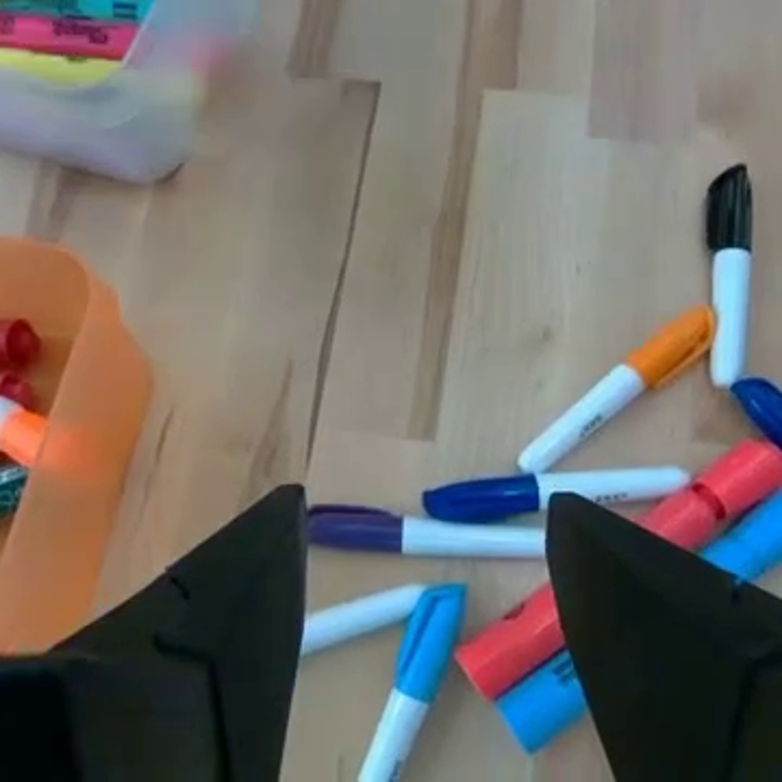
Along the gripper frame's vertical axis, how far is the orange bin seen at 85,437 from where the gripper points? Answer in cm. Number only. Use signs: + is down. 3
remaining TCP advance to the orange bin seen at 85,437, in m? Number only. 0.11
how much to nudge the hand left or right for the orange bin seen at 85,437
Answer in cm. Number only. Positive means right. -10
